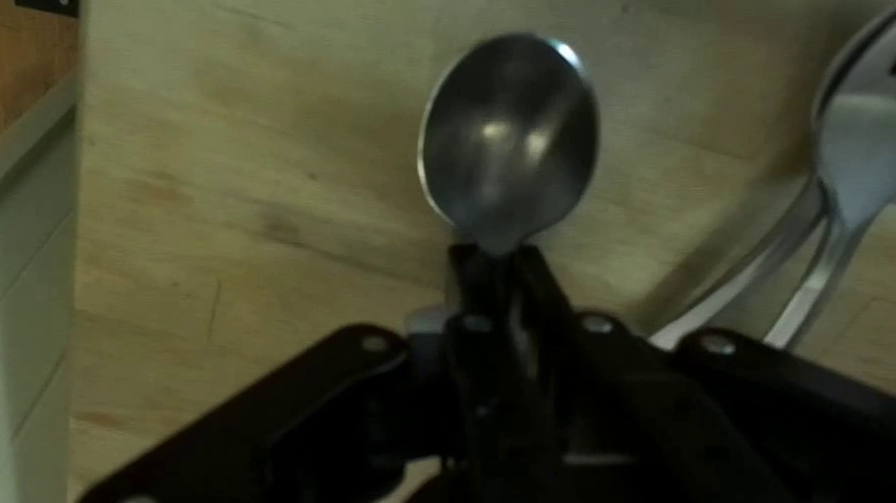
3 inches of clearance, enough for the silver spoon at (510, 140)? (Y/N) Y
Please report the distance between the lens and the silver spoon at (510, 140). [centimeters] Estimated at 14.9 centimeters.
